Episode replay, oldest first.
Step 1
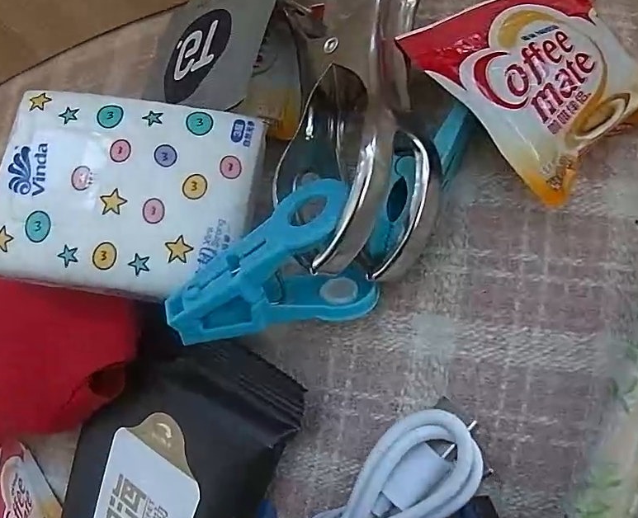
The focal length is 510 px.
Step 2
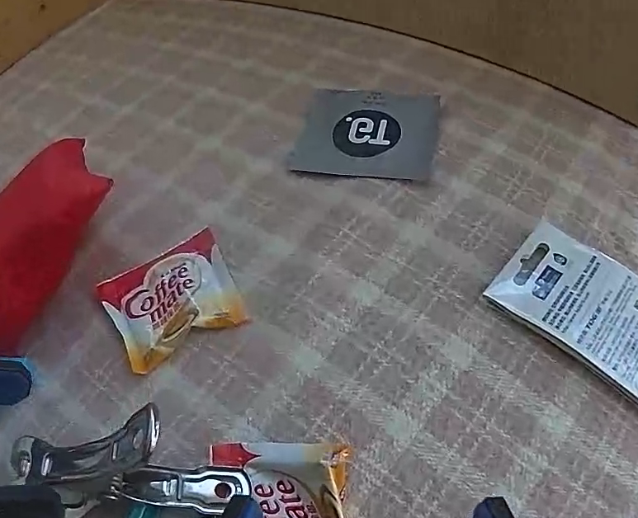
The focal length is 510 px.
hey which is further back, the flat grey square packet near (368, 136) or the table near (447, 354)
The flat grey square packet is further away.
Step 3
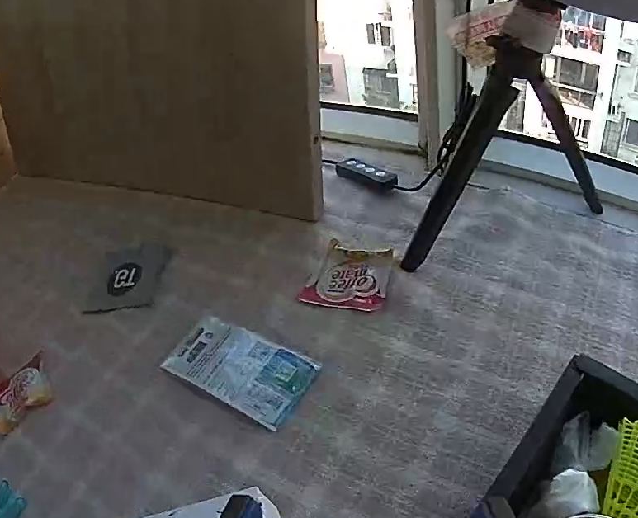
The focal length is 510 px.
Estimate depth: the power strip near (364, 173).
Depth: 46.6 centimetres.
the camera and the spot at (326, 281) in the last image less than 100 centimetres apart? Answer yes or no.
Yes
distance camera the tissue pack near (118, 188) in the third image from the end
Roughly 12.2 centimetres from the viewpoint.
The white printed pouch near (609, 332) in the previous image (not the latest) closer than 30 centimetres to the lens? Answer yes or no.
Yes
